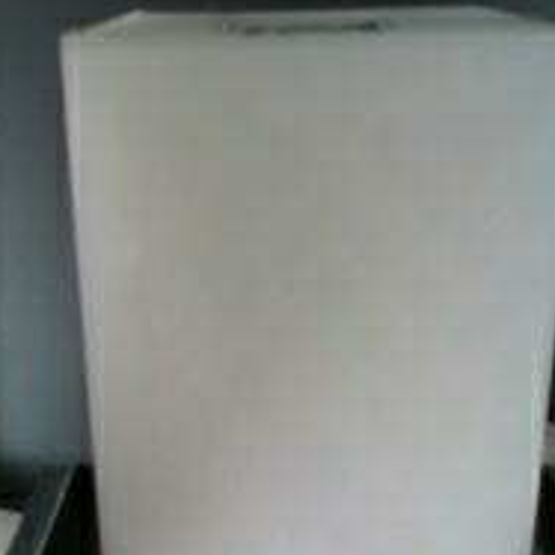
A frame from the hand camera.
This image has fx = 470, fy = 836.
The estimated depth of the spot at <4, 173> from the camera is 0.228 m.
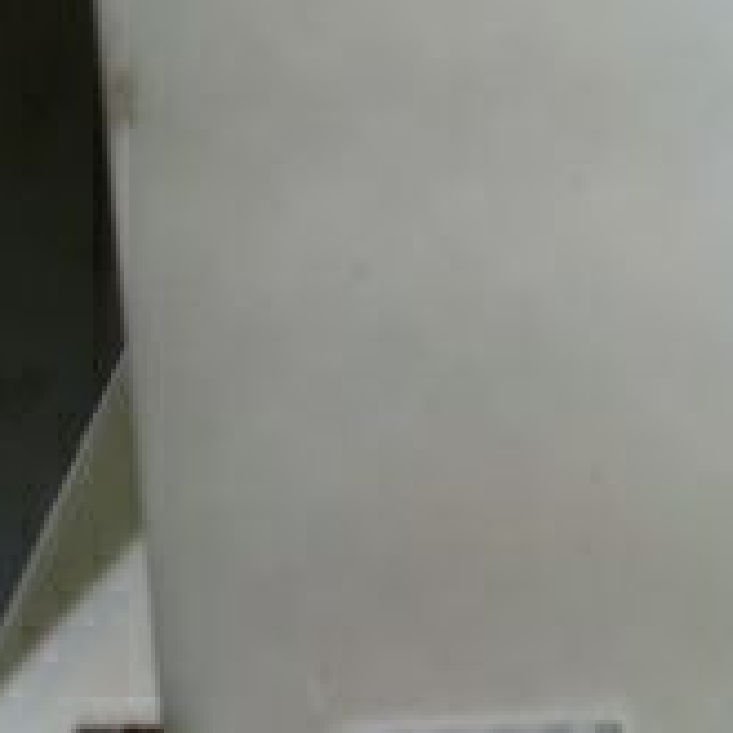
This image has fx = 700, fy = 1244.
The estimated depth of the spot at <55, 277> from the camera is 0.228 m.
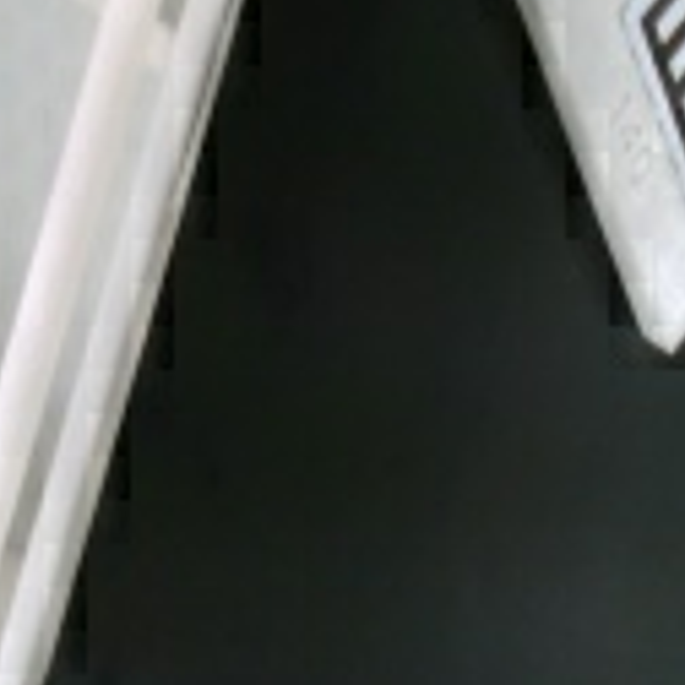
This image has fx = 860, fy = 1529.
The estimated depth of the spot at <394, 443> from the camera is 0.178 m.
